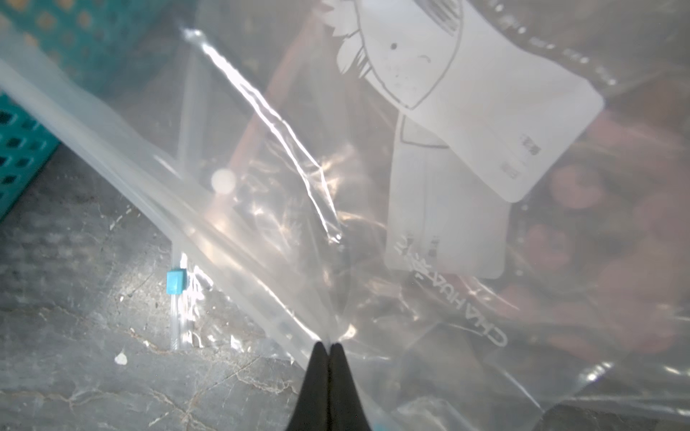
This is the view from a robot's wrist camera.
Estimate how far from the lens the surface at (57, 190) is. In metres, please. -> The surface at (57, 190) appears at a camera distance of 0.147m.
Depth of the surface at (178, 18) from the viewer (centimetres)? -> The surface at (178, 18) sits 14.6cm from the camera.
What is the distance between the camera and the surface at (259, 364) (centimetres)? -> The surface at (259, 364) is at a depth of 17.4cm.
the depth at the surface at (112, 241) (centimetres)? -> The surface at (112, 241) is at a depth of 15.3cm.
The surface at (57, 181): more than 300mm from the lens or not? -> No
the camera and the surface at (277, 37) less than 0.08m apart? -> No
